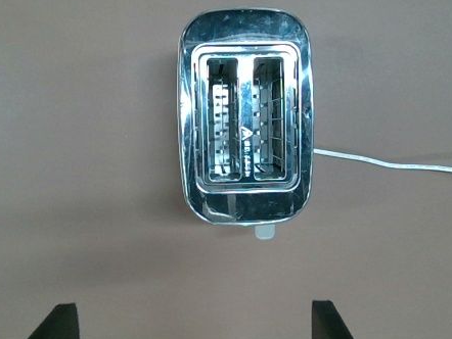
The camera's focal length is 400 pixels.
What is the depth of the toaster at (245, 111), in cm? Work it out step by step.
Actual span: about 24.6 cm
Opposite edges: (245, 9), (245, 225)
Apparent span = 225 - 9 = 216 px
Distance from the camera = focal length * actual span / apparent span = 400 * 24.6 / 216 = 45.6 cm
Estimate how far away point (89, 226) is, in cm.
64.4
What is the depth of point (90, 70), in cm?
61.6
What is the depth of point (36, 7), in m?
0.603
